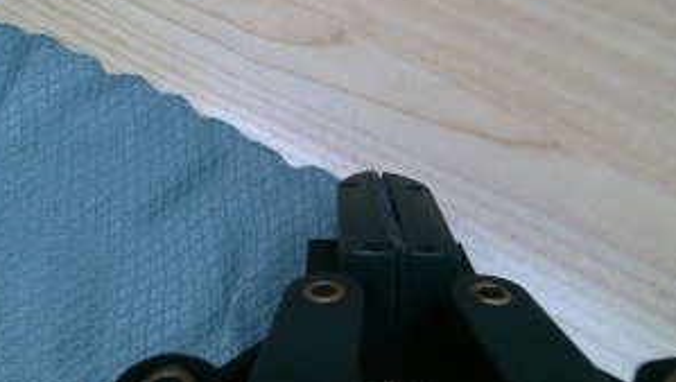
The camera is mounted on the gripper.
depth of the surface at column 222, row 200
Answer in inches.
approximately 4.6 in

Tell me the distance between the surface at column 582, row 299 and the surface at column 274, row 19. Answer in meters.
approximately 0.108 m

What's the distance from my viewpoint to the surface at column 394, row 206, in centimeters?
approximately 9.1 cm

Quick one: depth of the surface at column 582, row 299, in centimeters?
approximately 11.2 cm

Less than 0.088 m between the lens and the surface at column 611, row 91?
nope

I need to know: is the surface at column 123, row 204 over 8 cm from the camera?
yep

